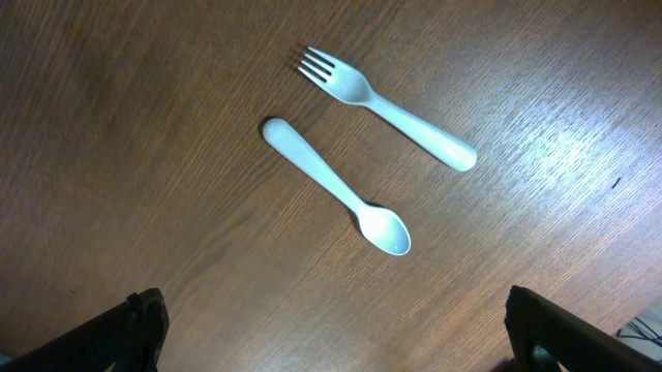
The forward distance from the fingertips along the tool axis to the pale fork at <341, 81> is 19 cm.
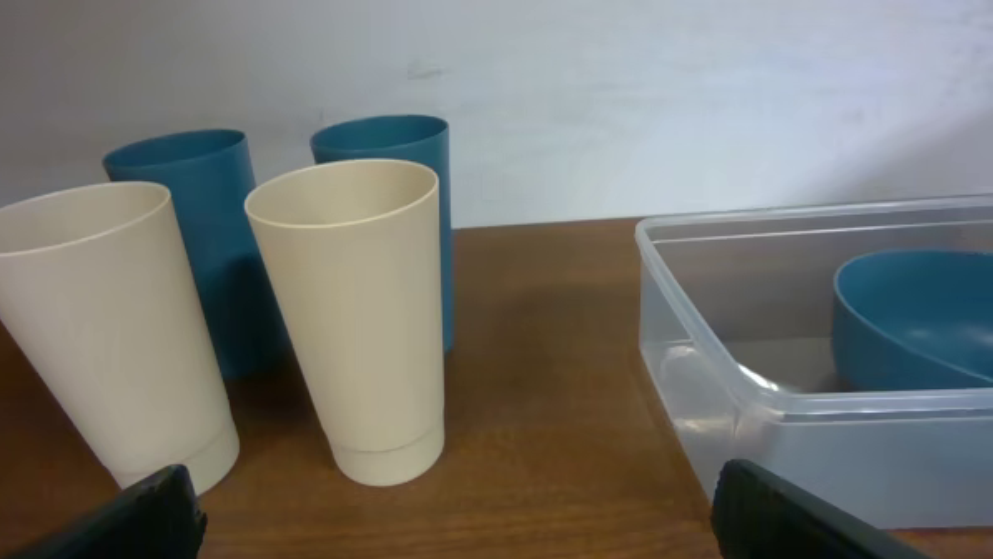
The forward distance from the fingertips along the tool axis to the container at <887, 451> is 10 cm.
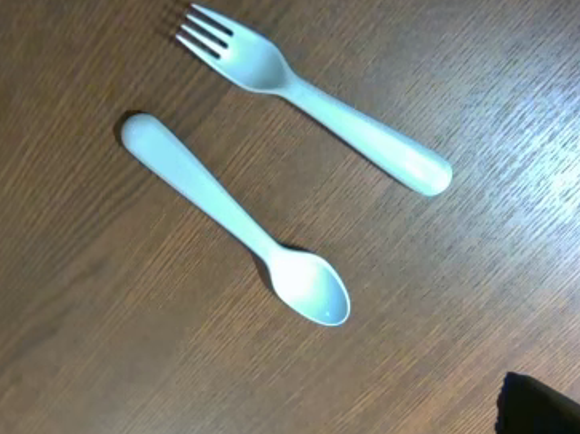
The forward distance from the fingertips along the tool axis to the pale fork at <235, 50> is 19 cm.
